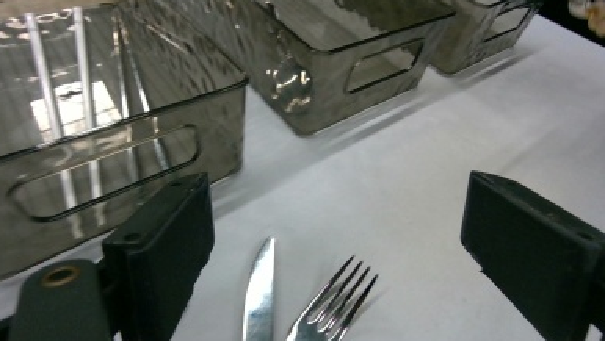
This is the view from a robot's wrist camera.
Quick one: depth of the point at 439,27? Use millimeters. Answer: Roughly 272 mm from the viewpoint.
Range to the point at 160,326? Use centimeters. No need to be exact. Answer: Depth: 7 cm.
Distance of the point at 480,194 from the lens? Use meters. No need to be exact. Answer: I'd say 0.09 m.
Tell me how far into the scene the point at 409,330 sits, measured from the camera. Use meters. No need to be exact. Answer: Depth: 0.19 m.
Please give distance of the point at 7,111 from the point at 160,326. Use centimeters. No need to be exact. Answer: roughly 26 cm
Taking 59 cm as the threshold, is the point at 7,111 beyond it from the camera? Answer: No.
